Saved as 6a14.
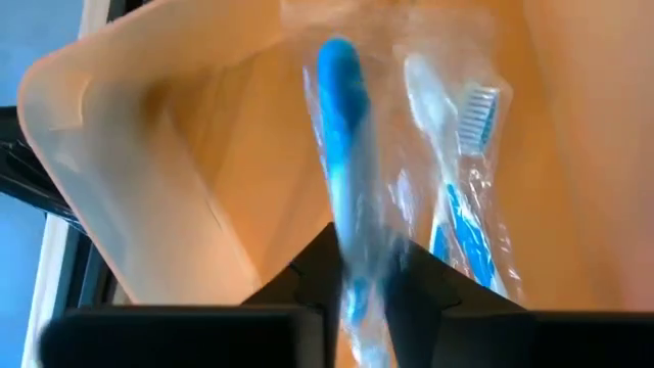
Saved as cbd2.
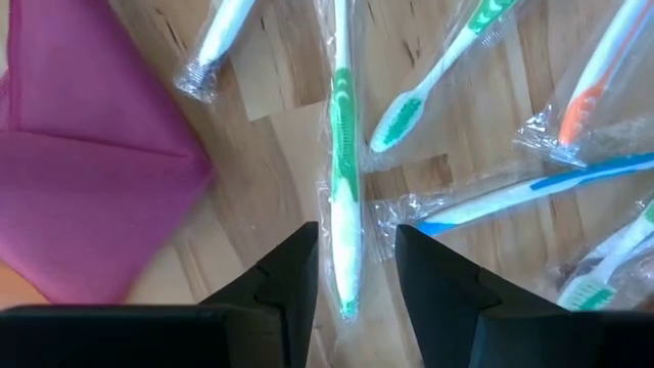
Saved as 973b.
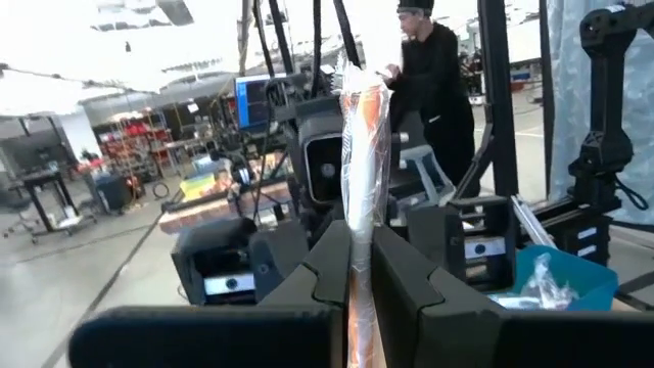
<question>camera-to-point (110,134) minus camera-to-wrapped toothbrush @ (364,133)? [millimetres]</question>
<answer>4594mm farther.</answer>
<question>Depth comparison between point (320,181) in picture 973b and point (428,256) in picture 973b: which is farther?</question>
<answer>Looks like point (320,181) in picture 973b.</answer>
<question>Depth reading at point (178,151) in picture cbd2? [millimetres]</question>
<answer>Approximately 149mm.</answer>
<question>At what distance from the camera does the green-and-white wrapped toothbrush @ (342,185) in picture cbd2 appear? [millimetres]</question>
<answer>The green-and-white wrapped toothbrush @ (342,185) in picture cbd2 sits about 157mm away.</answer>
